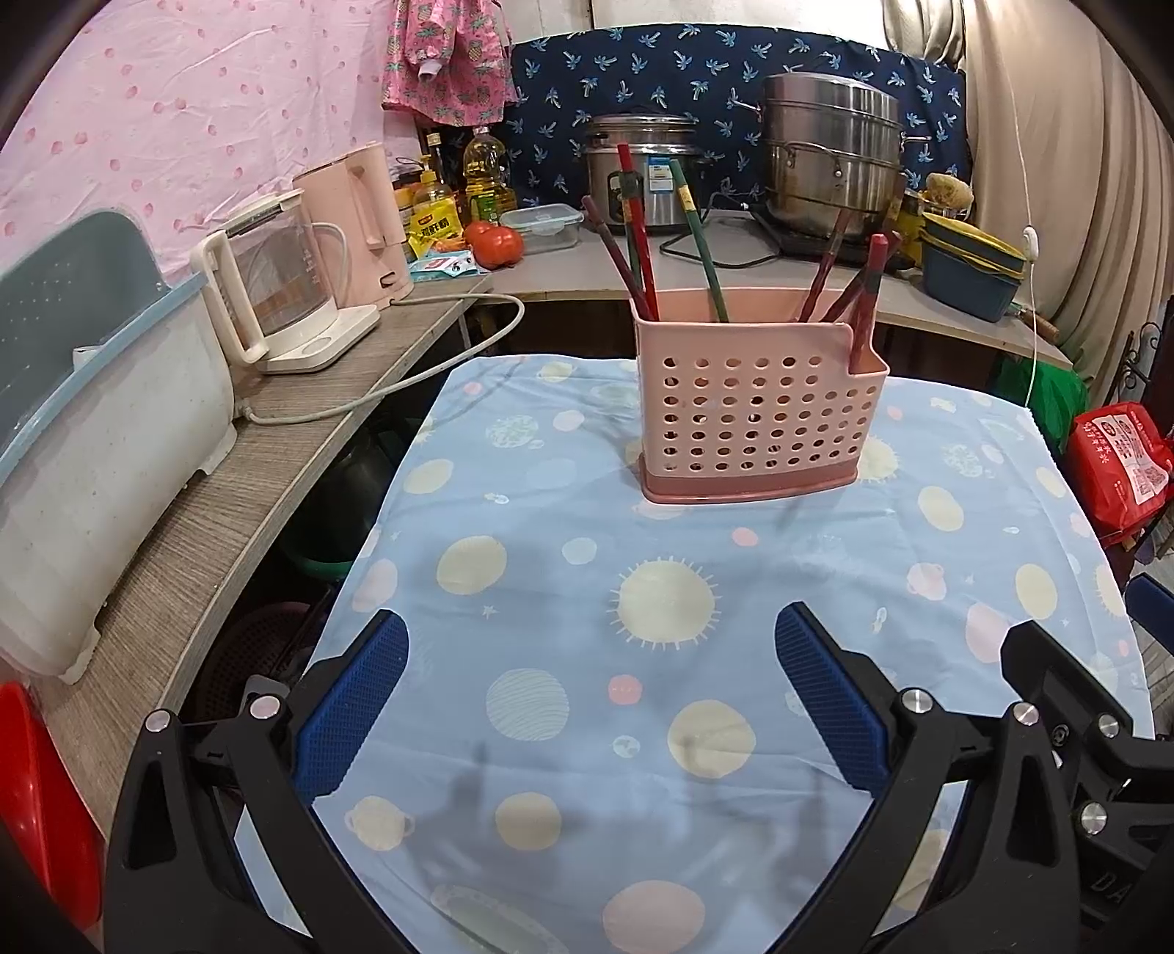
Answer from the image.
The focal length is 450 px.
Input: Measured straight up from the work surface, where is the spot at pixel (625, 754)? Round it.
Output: 0.00 m
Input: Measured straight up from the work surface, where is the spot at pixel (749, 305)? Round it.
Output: 0.13 m
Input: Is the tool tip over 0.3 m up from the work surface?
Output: No
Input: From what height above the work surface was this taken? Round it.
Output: 0.25 m
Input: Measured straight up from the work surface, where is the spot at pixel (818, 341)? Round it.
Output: 0.13 m
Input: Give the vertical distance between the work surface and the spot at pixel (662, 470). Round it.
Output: 0.03 m
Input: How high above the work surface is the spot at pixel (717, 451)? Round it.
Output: 0.04 m
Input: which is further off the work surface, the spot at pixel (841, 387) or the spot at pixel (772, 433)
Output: The spot at pixel (841, 387)
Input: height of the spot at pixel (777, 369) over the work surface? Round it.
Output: 0.11 m
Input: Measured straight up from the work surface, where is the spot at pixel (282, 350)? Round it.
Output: 0.10 m
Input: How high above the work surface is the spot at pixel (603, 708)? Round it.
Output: 0.00 m
